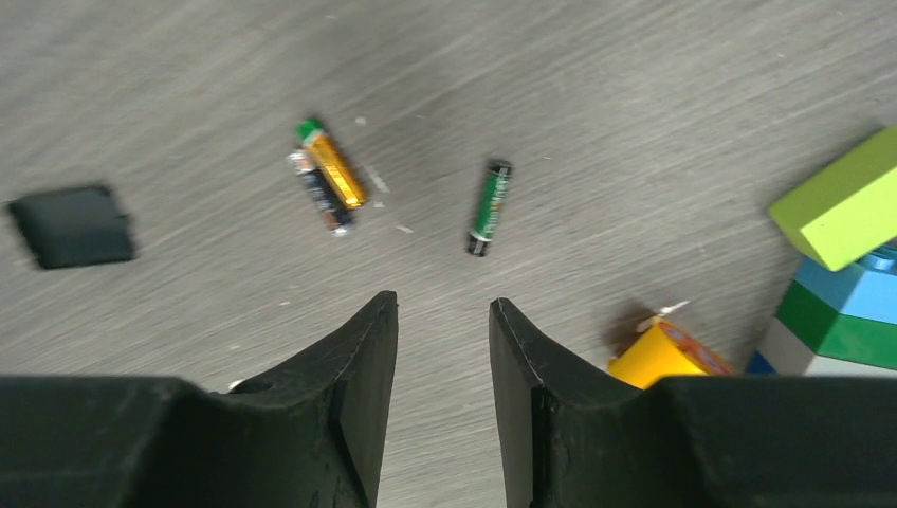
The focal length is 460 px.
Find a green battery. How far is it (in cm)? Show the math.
Position in the image: (499, 168)
Edge pixels: (477, 255), (501, 160)
Apparent size = sqrt((501 - 477)**2 + (255 - 160)**2) = 98 px
True size ~ 4.3 cm
Distance from the camera = focal length * true size / apparent size = 460 * 4.3 / 98 = 20.2 cm
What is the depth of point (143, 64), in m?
0.197
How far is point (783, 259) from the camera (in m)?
0.201
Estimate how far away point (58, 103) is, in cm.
20.8
